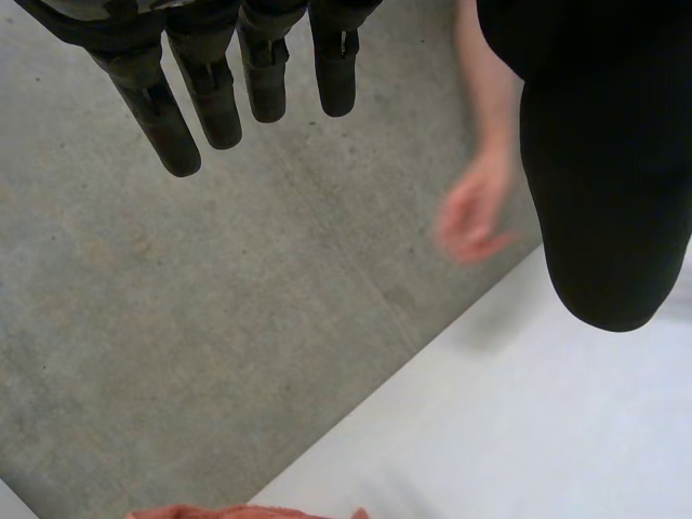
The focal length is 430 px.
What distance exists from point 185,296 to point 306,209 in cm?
23.1

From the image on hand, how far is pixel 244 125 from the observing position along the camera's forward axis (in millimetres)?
663

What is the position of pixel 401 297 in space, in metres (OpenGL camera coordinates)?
(0.095, -0.060, -0.740)

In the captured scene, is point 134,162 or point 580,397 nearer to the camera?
point 580,397

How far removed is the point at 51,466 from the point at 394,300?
0.556 meters

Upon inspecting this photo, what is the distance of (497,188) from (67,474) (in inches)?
27.19

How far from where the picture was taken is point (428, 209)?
0.758 m

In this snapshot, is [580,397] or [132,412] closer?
[580,397]

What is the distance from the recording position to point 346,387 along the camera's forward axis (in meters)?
0.708

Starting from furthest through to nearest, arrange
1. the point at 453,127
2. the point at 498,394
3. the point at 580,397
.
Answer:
1. the point at 453,127
2. the point at 498,394
3. the point at 580,397

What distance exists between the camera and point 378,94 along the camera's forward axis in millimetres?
731

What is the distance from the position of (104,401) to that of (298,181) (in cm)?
43.4

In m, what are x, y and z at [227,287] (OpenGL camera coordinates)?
(-0.183, -0.037, -0.651)

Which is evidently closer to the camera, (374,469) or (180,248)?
(374,469)

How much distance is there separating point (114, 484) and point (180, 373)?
17.7cm

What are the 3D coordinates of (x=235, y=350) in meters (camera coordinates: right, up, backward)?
(-0.172, -0.135, -0.654)

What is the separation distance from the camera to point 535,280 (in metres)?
0.705

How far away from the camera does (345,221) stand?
71.0 centimetres

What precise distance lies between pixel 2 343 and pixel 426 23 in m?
0.835

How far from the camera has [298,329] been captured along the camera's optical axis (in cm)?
68.5

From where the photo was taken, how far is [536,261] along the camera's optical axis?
770 mm

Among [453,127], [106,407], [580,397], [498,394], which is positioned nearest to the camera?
[580,397]

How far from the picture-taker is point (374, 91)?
2.392 feet
